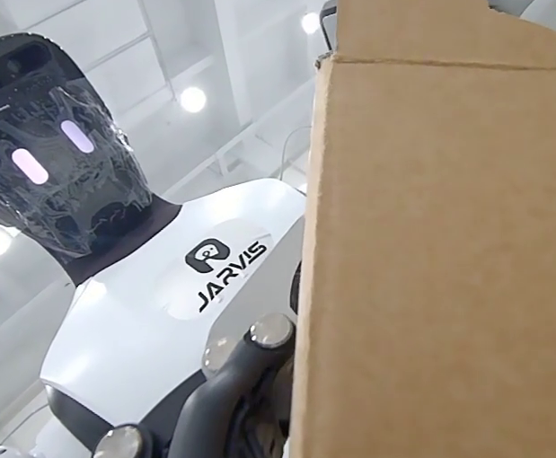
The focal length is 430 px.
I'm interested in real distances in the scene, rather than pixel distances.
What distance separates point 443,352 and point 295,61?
5700 millimetres

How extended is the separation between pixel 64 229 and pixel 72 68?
16.2cm

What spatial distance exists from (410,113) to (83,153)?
44.1 cm

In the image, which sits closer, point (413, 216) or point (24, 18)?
point (413, 216)

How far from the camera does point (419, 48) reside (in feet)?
0.29

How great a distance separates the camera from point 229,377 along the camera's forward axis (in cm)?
8.1

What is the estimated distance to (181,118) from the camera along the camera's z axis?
487.3 cm

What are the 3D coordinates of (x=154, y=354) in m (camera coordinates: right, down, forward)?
(-0.090, 0.091, 0.334)

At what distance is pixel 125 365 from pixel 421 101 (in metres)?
0.32

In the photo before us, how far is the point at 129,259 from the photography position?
0.41 meters

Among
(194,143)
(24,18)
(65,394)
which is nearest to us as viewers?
(65,394)

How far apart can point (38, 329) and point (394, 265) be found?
18.219ft

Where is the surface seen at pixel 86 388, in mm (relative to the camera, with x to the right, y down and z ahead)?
(-142, 119, 349)

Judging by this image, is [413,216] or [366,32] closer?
[413,216]

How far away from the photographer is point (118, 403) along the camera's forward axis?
1.093 feet

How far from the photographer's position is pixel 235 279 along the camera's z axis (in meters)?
0.34

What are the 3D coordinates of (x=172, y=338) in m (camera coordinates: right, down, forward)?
(-0.078, 0.080, 0.333)

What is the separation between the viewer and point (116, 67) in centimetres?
449.3

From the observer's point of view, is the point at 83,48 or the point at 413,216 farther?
the point at 83,48

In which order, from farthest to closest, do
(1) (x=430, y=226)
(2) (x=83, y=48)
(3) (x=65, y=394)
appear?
1. (2) (x=83, y=48)
2. (3) (x=65, y=394)
3. (1) (x=430, y=226)

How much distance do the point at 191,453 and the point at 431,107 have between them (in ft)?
0.23

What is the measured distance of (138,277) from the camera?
14.96 inches

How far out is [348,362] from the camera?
0.06 meters
